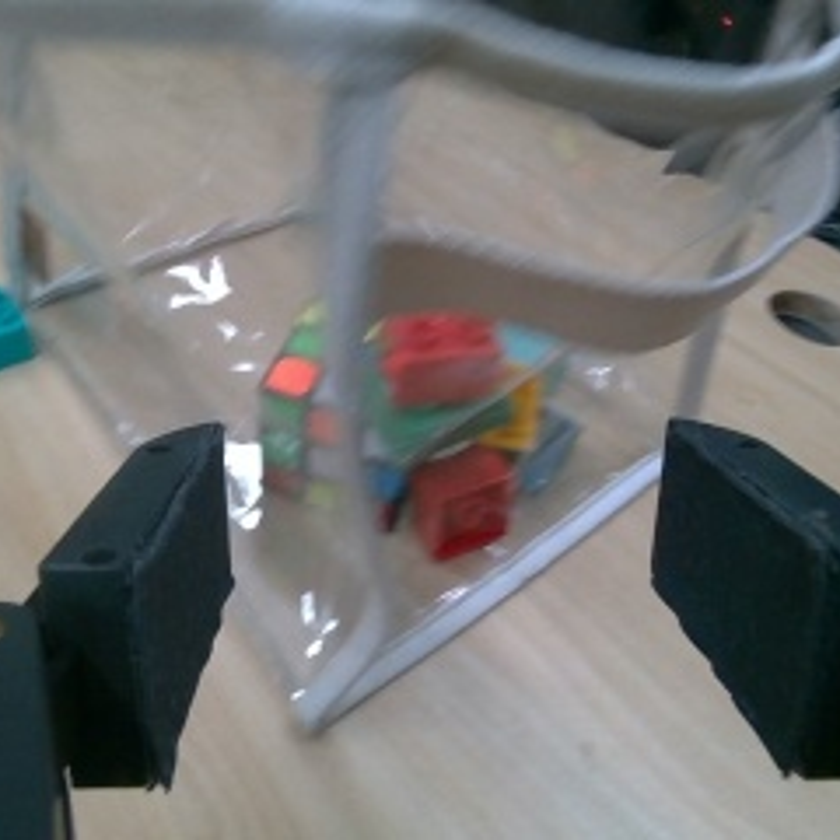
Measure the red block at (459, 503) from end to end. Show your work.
True size ≈ 3.5 cm
Endpoints: (415, 519), (508, 486)
Size in the image = √((508 − 415)² + (519 − 486)²) = 99 px
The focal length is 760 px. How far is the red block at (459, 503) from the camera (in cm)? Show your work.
Depth = focal length × true size / size in the image = 760 × 3.5 / 99 = 26.9 cm
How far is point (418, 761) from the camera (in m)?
0.23
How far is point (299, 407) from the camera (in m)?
0.26
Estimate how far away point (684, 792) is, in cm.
23.4
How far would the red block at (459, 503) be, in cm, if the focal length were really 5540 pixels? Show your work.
Depth = focal length × true size / size in the image = 5540 × 3.5 / 99 = 195.9 cm
